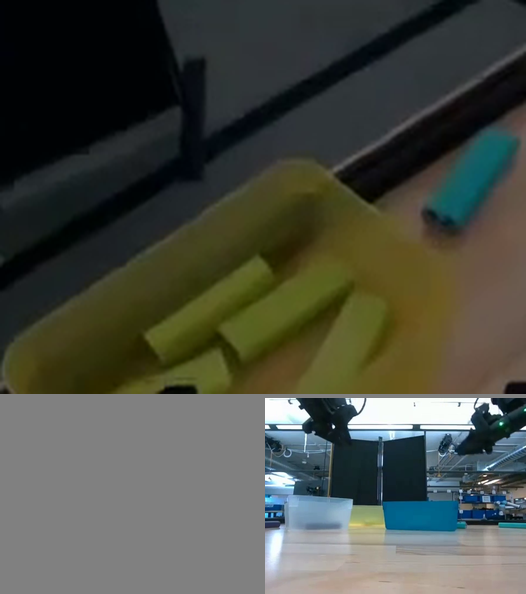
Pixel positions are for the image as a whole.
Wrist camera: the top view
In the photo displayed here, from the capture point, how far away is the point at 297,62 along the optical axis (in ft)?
6.571

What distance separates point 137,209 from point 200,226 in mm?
1371

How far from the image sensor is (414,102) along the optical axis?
179.6 cm

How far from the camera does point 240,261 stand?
405 mm

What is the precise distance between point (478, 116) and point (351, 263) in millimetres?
148

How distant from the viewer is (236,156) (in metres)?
1.791

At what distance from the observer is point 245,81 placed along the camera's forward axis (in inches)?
78.37

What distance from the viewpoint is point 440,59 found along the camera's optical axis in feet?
6.207

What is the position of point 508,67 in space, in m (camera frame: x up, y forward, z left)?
(0.084, 0.501, -0.160)

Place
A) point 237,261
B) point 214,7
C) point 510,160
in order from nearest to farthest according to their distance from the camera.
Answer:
point 237,261, point 510,160, point 214,7

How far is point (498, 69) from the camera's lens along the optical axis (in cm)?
50.0

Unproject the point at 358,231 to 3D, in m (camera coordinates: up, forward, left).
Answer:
(-0.018, 0.385, -0.048)

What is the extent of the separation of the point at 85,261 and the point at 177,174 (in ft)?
0.974

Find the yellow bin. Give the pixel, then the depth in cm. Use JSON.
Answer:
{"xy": [71, 352], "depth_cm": 36.7}

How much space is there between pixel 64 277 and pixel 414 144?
1284mm

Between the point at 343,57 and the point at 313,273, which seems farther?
the point at 343,57

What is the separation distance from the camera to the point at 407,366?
1.171ft

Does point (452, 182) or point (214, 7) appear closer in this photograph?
point (452, 182)
